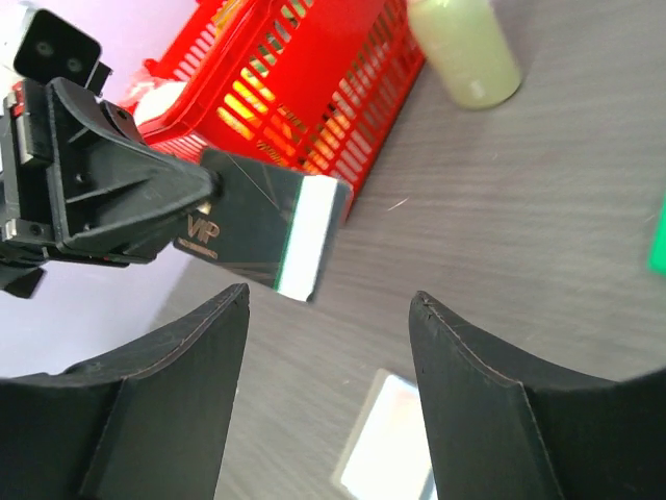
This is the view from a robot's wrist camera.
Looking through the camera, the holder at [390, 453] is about 32 cm away.
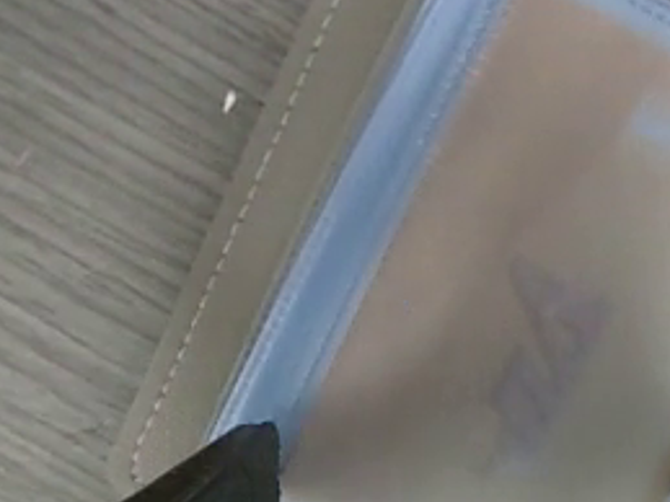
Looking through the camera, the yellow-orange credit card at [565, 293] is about 15 cm away.
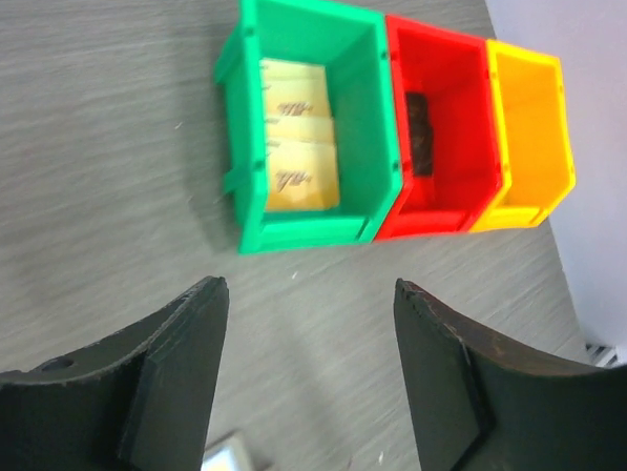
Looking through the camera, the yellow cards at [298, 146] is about 36 cm away.
